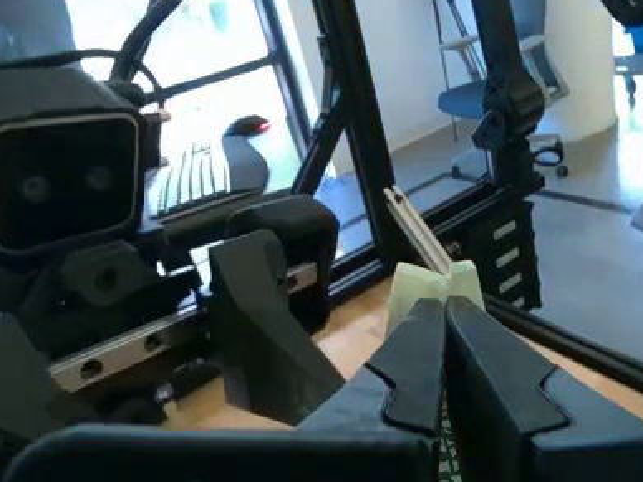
* **the spot at pixel (451, 202) to the spot at pixel (130, 173) depth separation:** 56.3 cm
* **the spot at pixel (642, 264) depth estimate:** 199.0 cm
* **the spot at pixel (169, 409) depth from viewpoint:** 55.0 cm
* **depth excess of the spot at pixel (169, 192) over the spot at pixel (166, 365):** 77.7 cm
* **the spot at pixel (594, 414) observed depth:** 5.8 cm
* **3D distance between the spot at pixel (169, 409) and the spot at pixel (166, 365):** 39.3 cm
